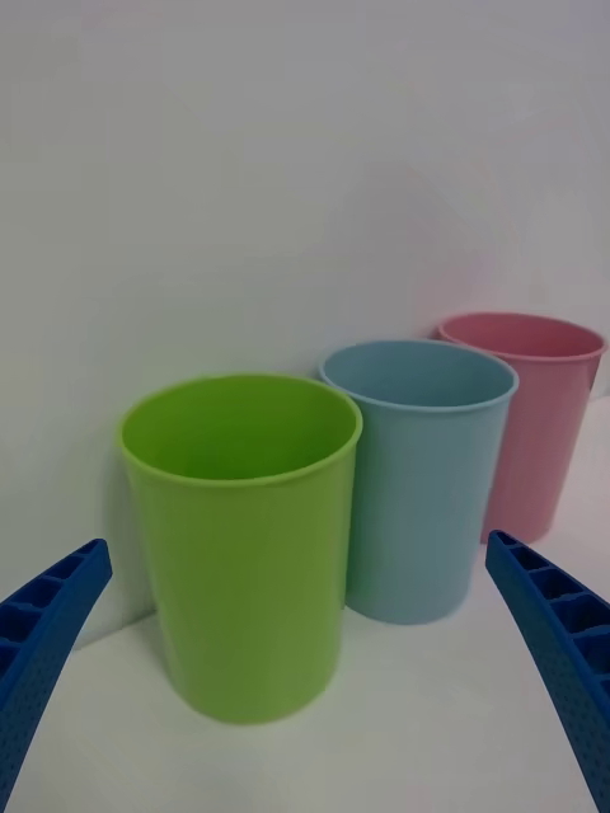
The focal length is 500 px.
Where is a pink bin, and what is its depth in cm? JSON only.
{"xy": [555, 371], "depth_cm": 45.8}
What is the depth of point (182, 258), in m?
0.38
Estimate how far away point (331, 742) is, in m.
0.36
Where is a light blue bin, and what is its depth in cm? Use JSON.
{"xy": [428, 450], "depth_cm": 37.4}
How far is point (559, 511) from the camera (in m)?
0.61
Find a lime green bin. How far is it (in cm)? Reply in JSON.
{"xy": [244, 515], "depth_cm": 28.6}
